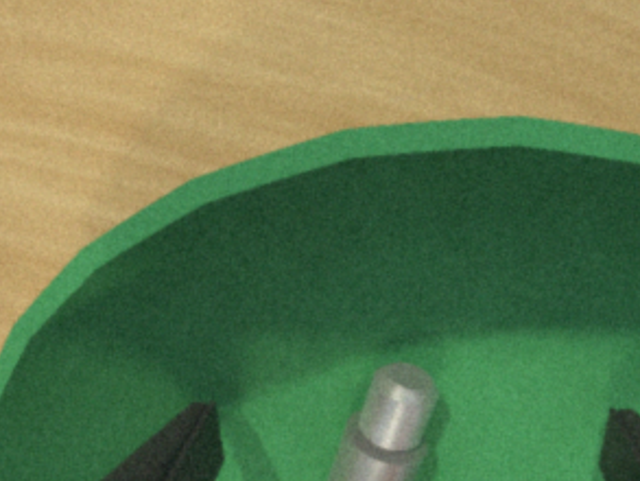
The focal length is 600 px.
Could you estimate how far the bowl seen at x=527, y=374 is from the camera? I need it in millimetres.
108 millimetres or so.

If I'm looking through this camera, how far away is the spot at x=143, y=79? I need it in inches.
Estimated at 4 inches.

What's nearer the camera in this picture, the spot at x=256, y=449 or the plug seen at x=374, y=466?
The plug seen at x=374, y=466 is nearer.

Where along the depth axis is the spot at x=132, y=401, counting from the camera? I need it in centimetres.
Somewhere near 11 centimetres.

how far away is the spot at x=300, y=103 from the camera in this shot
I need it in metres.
Roughly 0.10 metres from the viewpoint.

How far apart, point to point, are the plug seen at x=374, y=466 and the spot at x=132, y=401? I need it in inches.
Looks like 2 inches.

